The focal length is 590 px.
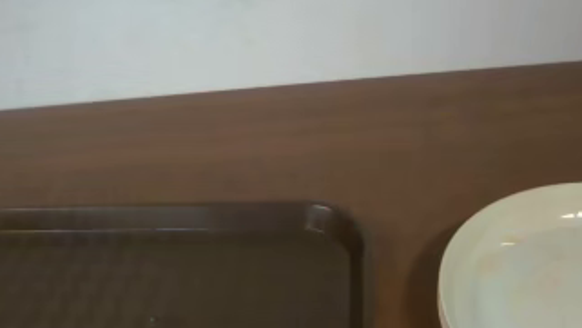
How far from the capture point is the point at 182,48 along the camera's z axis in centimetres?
61.8

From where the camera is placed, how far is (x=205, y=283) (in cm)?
36.6

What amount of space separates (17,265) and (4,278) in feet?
0.04

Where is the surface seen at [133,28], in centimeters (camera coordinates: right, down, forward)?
(-16.7, -14.4, 60.8)

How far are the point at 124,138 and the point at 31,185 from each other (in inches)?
3.86

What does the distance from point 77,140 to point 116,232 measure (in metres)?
0.19

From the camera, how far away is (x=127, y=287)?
14.53 inches

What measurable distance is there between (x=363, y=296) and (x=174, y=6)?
385mm

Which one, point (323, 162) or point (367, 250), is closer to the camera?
point (367, 250)

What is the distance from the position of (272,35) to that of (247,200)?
0.748 feet

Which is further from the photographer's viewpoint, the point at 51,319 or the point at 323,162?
the point at 323,162

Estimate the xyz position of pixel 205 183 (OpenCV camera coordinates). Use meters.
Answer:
(-0.069, 0.016, 0.473)

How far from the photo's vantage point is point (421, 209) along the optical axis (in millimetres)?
411

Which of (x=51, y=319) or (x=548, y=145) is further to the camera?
(x=548, y=145)

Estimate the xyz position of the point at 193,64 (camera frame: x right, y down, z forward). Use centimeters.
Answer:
(-10.6, -10.8, 62.8)

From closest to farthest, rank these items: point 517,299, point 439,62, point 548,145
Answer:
point 517,299
point 548,145
point 439,62

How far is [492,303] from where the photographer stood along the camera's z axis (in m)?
0.32

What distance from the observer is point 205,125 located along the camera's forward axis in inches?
22.24

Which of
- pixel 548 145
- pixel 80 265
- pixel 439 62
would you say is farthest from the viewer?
pixel 439 62

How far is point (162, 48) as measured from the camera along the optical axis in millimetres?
619

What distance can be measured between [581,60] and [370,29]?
8.22 inches

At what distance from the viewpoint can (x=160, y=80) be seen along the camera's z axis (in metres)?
0.64

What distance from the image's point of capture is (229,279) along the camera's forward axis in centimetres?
36.7
